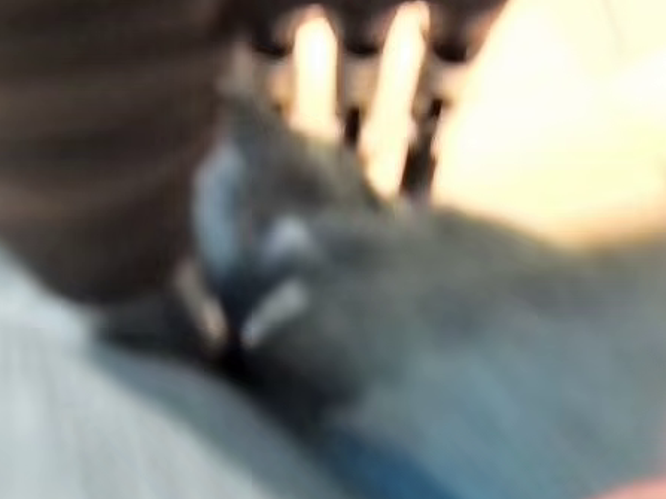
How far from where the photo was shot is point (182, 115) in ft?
0.227

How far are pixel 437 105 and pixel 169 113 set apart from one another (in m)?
0.093

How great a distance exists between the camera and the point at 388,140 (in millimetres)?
162

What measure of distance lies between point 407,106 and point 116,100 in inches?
4.44

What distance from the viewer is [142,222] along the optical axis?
0.084 metres

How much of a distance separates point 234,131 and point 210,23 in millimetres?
83

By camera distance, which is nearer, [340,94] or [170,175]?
[170,175]

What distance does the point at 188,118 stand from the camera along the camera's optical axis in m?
0.070

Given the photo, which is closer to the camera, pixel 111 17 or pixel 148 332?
pixel 111 17

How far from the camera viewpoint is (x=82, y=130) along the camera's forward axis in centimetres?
6.4

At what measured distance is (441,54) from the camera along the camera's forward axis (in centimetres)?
11.7

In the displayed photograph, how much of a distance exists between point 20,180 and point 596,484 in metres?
0.125

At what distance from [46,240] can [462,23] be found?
93mm

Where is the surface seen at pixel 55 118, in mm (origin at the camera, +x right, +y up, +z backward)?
(-37, 17, -61)

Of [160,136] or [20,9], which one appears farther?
[160,136]

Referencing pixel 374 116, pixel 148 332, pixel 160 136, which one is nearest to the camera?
pixel 160 136

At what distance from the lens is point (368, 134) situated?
16.0cm

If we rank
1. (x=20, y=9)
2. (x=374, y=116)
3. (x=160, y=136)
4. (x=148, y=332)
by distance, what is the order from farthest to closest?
(x=374, y=116)
(x=148, y=332)
(x=160, y=136)
(x=20, y=9)

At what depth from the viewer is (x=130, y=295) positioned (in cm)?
10.0

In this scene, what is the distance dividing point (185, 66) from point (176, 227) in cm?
3.4

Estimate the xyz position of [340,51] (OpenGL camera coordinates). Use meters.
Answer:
(0.002, 0.051, -0.120)

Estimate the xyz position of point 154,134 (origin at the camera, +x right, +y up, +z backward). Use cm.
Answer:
(-2.7, 1.7, -6.9)

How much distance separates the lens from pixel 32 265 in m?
0.085
